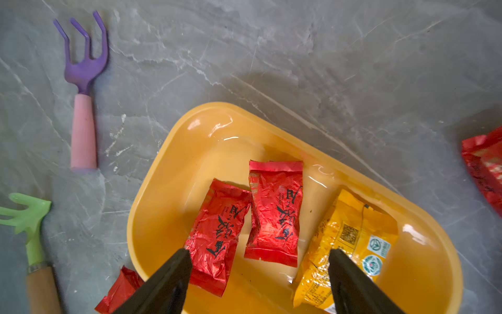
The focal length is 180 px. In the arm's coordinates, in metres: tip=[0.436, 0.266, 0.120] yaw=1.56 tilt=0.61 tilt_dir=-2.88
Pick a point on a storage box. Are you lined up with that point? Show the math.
Storage box: at (162, 177)
Spot straight below the gripper: (272, 224)
Gap right in the image ~ -0.105 m
Gap up in the image ~ 0.042 m
Image right, in the arm's axes = (cos(yaw), sin(yaw)) = (cos(1.56), sin(1.56)) = (0.011, 1.000)
Image up, in the arm's axes = (-sin(yaw), cos(yaw)) = (-1.000, 0.011)
Move = gap right * image right + gap up * image up = -0.105 * (0.011, 1.000) + 0.042 * (-1.000, 0.011) = (-0.043, -0.105) m
Target = tip + move = (0.436, 0.266) + (-0.043, -0.105) = (0.393, 0.161) m
Distance to move = sqrt((-0.043)**2 + (-0.105)**2) = 0.113 m
Lined up (within 0.02 m)? 0.113 >= 0.02, so no
